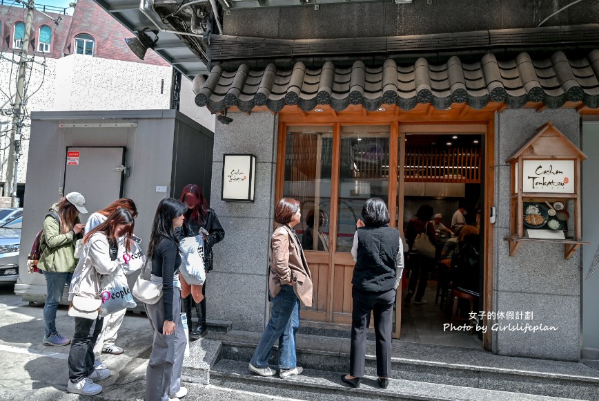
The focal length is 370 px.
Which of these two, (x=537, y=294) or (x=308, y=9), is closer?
(x=537, y=294)

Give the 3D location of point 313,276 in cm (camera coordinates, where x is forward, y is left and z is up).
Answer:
(521, -20, -108)

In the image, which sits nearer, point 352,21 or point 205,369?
point 205,369

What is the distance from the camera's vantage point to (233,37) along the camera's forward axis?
5.21 metres

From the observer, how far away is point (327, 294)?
512cm

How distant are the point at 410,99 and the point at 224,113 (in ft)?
7.47

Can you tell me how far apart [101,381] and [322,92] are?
404 centimetres

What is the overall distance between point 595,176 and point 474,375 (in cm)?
307

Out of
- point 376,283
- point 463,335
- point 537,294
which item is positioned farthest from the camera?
point 463,335

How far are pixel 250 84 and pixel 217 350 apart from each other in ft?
10.8

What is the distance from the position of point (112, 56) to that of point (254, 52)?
2023cm

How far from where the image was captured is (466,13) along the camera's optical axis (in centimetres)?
478

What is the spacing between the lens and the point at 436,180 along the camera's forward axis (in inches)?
306

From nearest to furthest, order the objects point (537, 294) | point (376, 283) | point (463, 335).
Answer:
point (376, 283), point (537, 294), point (463, 335)

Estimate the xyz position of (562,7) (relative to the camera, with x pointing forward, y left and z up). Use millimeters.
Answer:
(4373, -3156, 2303)

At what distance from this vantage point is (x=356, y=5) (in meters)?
5.10

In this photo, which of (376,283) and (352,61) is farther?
(352,61)

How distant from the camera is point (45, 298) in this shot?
650cm

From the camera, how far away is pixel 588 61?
4.12 meters

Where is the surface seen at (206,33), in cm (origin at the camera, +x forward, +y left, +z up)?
(528, 133, 239)

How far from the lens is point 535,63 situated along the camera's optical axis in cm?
427

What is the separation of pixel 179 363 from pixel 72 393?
1195 mm

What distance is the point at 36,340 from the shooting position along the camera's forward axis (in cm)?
515
